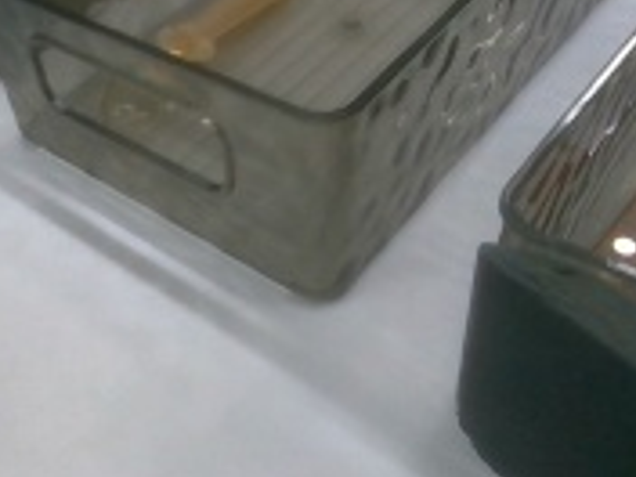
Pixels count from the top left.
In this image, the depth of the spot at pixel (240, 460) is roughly 8.5 in.
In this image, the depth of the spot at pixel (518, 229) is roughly 6.7 in.
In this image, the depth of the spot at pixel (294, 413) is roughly 8.9 in.
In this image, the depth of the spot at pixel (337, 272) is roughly 9.5 in.
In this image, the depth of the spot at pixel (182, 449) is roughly 8.5 in.
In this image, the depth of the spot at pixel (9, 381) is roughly 8.9 in.
